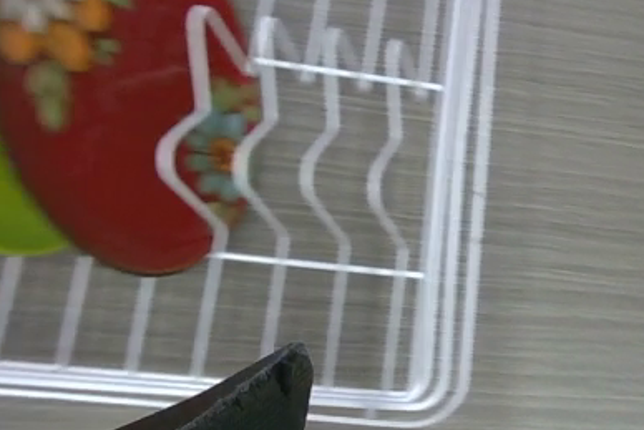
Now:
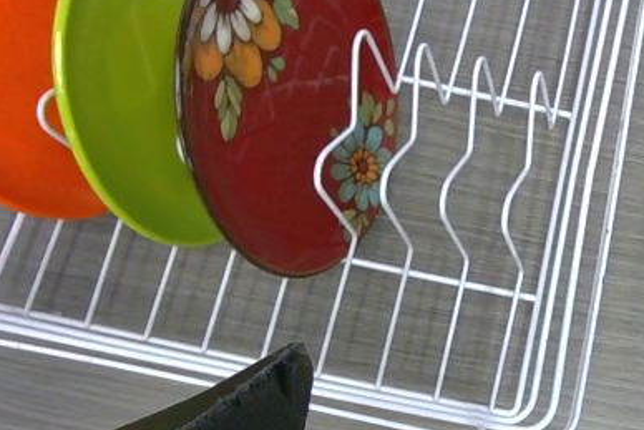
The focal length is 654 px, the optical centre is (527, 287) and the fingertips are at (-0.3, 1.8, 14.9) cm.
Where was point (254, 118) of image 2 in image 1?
[88, 107]
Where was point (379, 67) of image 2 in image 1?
[226, 48]
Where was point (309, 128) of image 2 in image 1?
[155, 116]
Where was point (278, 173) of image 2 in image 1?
[122, 166]
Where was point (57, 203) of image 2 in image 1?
out of view
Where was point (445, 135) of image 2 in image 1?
[312, 118]
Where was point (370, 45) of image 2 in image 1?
[214, 24]
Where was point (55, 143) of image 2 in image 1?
out of view
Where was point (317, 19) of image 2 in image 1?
out of view
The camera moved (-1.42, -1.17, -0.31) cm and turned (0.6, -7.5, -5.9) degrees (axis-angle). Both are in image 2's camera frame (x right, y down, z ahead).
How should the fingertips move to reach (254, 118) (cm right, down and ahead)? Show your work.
Match in image 1: (88, 107)
Lens distortion: small, but there's too little parallax to triangulate reliably
Depth ≈ 27.4 cm
Right of the camera = (x - centre x) × depth / focal length = (254 - 527) × 27.4 / 654 = -11.4 cm
Down from the camera = (y - centre y) × depth / focal length = (118 - 287) × 27.4 / 654 = -7.1 cm
Offset = (right, down, depth) - fingertips = (-11.4, -7.1, 27.4) - (-0.3, 1.8, 14.9) = (-11.1, -8.9, 12.5) cm
Is that point where the fingertips would close? no
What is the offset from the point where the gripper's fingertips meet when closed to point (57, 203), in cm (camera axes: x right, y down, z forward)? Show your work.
Match in image 1: out of view, so can't triangulate
Depth ≈ 29.5 cm
Right of the camera ≈ -21.5 cm
Down from the camera ≈ -3.8 cm
Offset = (right, down, depth) - fingertips = (-21.5, -3.8, 29.5) - (-0.3, 1.8, 14.9) = (-21.2, -5.6, 14.6) cm
Is that point where the fingertips would close? no
